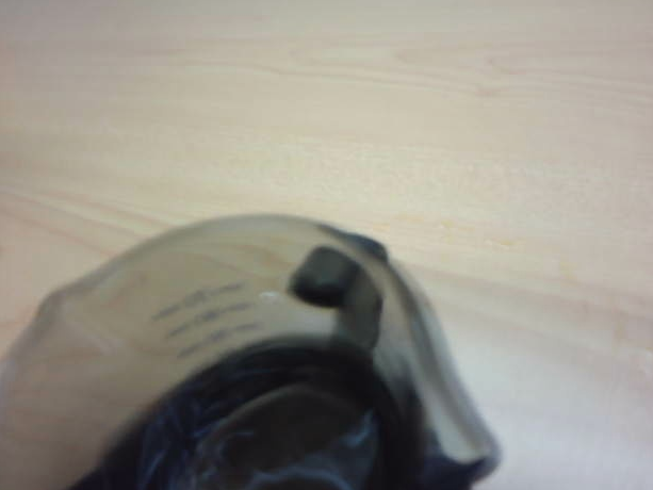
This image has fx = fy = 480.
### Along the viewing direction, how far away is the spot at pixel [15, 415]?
14 cm

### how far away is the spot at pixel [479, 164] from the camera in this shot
19 cm

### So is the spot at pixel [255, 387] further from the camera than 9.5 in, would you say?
no

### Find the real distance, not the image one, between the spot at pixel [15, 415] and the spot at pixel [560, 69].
26 cm

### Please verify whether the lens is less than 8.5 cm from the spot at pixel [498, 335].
no

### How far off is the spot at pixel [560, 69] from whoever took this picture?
23 cm

